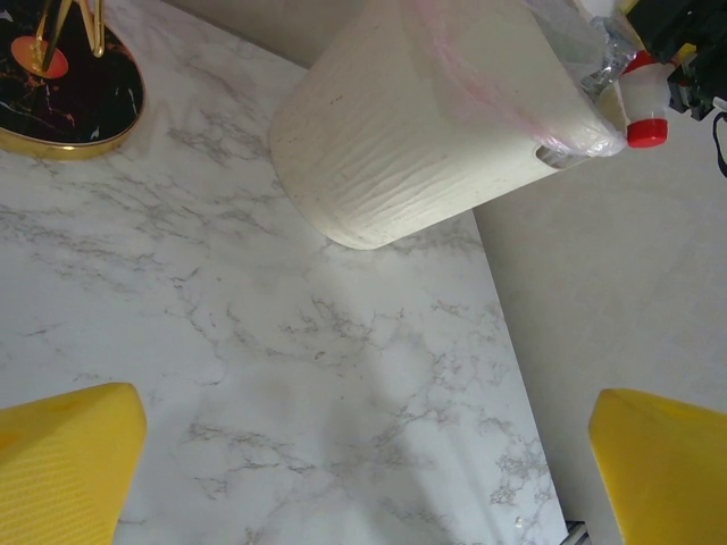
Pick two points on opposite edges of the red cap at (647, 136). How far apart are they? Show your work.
Physical size ≈ 2.5 cm
Edge pixels: (647, 118), (647, 147)
Size in the image = 147 - 118 = 29 px
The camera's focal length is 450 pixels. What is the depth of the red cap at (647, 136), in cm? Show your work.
Distance from the camera = focal length · physical size / size in the image = 450 · 2.5 / 29 = 38.8 cm
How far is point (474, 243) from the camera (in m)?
0.775
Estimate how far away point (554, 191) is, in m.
0.768
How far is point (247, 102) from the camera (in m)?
0.508
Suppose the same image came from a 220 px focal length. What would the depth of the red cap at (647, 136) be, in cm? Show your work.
Distance from the camera = focal length · physical size / size in the image = 220 · 2.5 / 29 = 19.0 cm
